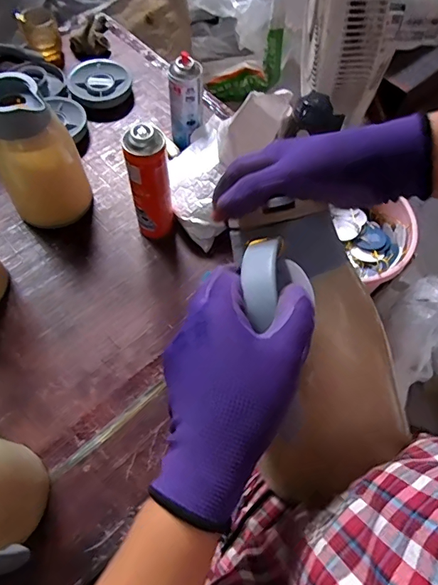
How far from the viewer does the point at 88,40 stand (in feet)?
3.34

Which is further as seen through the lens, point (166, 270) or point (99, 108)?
point (99, 108)

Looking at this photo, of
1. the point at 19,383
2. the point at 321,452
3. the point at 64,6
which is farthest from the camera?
the point at 64,6

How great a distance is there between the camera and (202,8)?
1.61 m

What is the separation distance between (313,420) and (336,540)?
0.11 metres

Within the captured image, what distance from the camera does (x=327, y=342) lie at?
34.4cm

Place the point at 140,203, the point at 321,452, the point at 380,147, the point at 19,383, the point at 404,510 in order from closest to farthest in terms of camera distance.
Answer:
the point at 404,510 → the point at 380,147 → the point at 321,452 → the point at 19,383 → the point at 140,203

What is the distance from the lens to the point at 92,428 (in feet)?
2.03

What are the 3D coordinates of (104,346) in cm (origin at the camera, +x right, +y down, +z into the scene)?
(-18.4, 8.7, 68.0)

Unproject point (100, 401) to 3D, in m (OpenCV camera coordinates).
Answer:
(-0.178, 0.164, 0.639)

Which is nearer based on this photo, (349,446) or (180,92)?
(349,446)

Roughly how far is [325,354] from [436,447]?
0.351ft

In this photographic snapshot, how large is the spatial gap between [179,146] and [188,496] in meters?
0.80

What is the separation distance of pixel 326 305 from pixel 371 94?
2.588ft

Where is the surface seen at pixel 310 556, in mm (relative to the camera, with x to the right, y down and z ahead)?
(50, 145, 234)

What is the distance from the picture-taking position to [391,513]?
210 mm

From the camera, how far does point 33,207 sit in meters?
0.74

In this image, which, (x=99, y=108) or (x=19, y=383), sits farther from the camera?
(x=99, y=108)

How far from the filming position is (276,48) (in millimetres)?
1501

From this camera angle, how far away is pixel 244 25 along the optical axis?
5.019 ft

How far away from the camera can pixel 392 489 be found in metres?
0.23

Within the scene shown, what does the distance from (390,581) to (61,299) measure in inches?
25.30

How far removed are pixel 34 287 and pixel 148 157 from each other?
0.30 m
